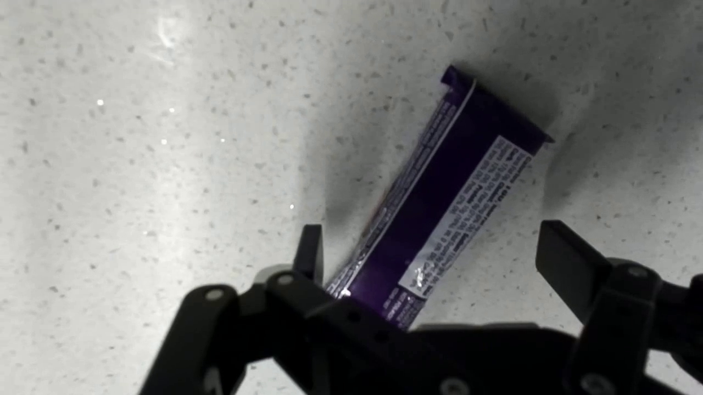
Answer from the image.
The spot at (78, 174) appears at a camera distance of 15.9 cm.
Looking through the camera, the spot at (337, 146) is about 16.3 cm away.
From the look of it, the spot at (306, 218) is 17.3 cm from the camera.
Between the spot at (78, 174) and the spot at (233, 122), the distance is 6.6 cm.
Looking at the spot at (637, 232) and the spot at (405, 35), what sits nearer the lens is the spot at (405, 35).
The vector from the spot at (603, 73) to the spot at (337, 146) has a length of 11.0 cm.
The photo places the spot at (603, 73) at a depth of 16.0 cm.
